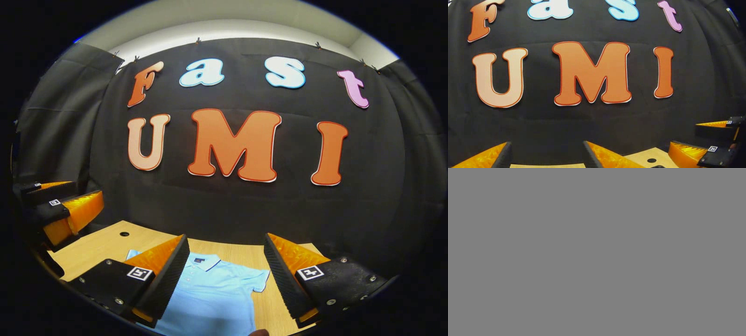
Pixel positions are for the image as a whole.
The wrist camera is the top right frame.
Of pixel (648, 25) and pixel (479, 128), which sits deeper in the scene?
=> pixel (648, 25)
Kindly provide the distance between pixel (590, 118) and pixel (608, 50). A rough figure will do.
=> roughly 15 inches
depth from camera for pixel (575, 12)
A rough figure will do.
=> roughly 26 inches
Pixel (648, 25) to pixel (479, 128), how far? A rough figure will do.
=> roughly 46 inches
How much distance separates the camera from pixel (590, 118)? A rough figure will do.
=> roughly 26 inches
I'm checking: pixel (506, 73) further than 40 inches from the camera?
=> no
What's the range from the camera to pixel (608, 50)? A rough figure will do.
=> roughly 27 inches
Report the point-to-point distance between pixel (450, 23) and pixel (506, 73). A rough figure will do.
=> roughly 27 inches
